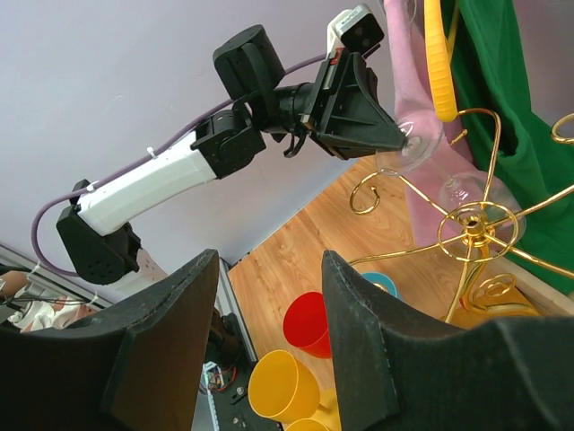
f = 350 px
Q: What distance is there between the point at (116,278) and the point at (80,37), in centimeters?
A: 46.5
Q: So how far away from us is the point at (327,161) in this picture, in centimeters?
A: 96.3
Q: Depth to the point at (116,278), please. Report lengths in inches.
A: 19.5
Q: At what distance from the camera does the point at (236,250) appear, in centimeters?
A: 100.7
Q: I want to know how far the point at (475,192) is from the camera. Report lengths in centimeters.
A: 35.8
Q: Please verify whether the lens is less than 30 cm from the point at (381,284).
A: no
